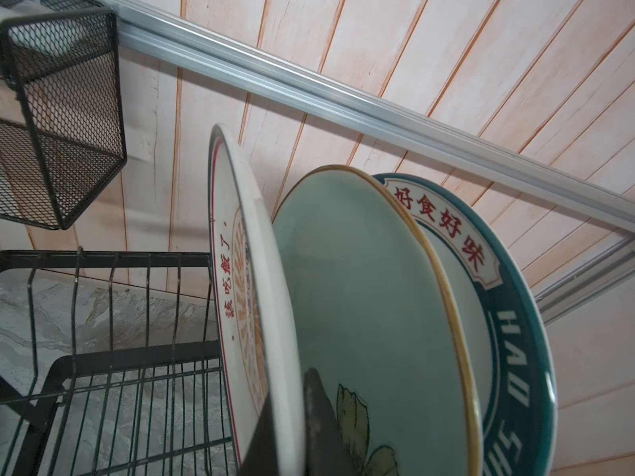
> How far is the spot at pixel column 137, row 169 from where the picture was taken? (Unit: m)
0.329 metres.
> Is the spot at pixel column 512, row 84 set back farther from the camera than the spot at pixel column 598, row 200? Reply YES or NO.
NO.
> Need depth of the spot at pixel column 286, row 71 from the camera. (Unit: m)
0.244 metres.
